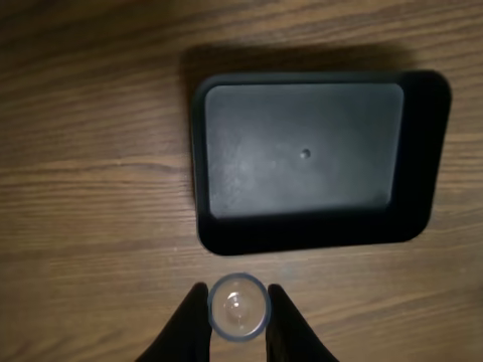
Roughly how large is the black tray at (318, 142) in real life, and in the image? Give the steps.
Real span ≈ 18.5 cm
Edge pixels: (195, 164), (438, 162)
Apparent span = √((438 - 195)² + (164 - 162)²) = 243 px
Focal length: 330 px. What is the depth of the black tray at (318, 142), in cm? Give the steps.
Distance from the camera = focal length × real span / apparent span = 330 × 18.5 / 243 = 25.1 cm
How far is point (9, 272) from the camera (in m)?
0.275
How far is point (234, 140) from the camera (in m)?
0.259
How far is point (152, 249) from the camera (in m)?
0.284
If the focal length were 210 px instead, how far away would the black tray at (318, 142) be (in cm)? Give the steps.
Distance from the camera = focal length × real span / apparent span = 210 × 18.5 / 243 = 16.0 cm
